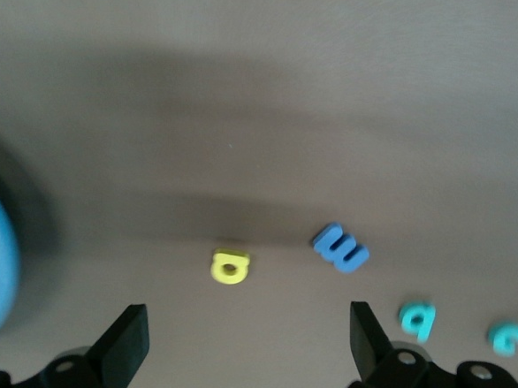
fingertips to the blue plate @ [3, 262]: 185 millimeters
